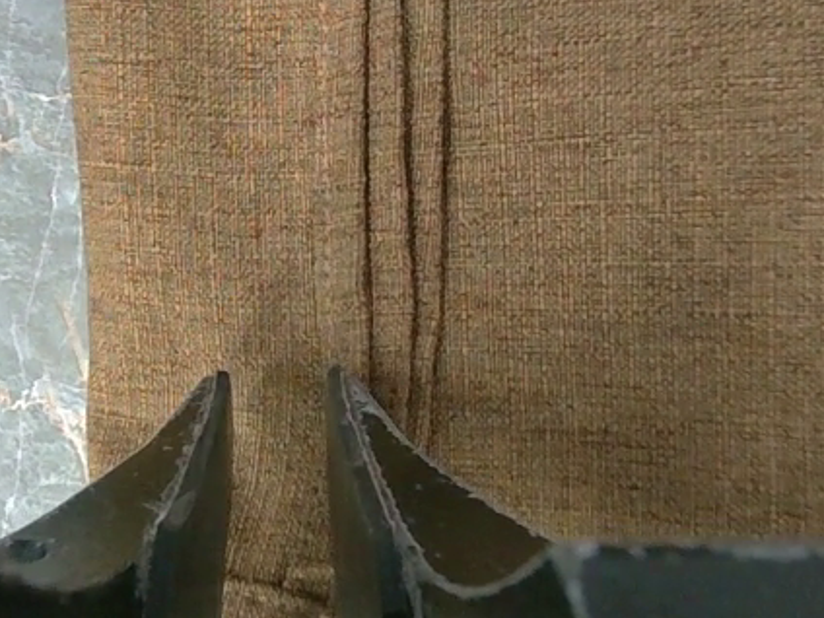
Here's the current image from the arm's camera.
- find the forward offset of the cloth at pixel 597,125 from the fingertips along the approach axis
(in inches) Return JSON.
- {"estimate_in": 1.1}
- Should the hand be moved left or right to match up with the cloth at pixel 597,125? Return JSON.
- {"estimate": "right"}
